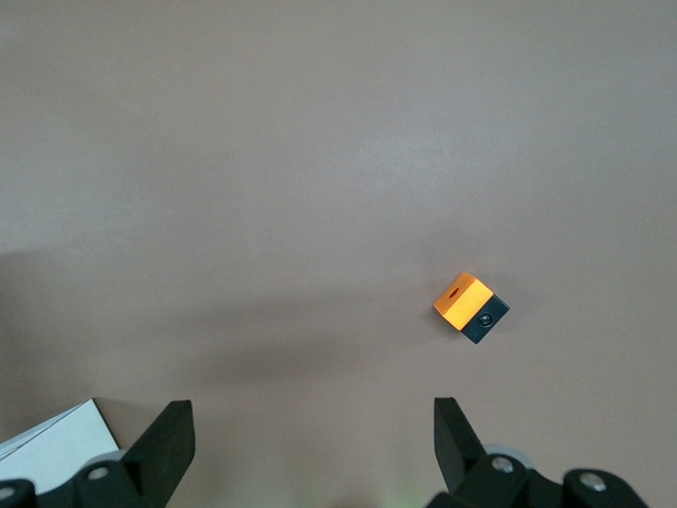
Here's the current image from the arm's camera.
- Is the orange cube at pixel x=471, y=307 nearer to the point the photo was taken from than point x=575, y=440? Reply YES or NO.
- YES
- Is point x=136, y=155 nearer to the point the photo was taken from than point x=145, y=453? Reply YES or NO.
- NO
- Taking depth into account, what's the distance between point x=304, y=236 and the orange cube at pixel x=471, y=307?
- 271mm
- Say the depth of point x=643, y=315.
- 638mm
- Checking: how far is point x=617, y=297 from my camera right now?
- 637mm
